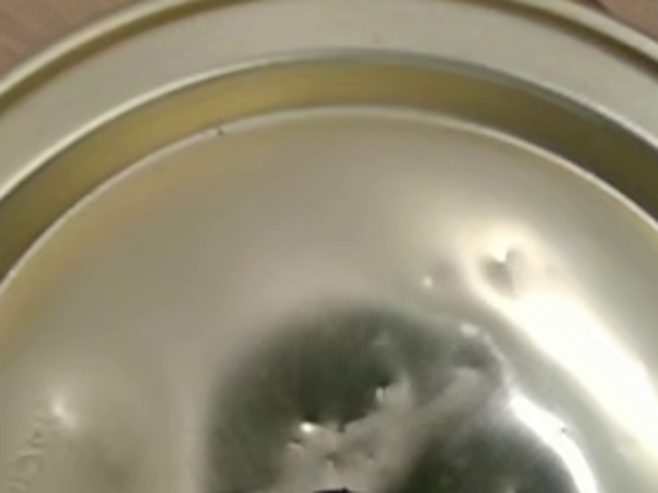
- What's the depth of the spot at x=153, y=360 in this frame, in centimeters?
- 13.9 cm
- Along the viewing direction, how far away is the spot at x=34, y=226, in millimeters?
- 139 mm
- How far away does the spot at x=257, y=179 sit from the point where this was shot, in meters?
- 0.137 m
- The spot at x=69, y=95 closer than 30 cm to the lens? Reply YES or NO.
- YES
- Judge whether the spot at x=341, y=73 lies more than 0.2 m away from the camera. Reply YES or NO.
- NO
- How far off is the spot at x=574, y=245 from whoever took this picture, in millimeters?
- 131 mm
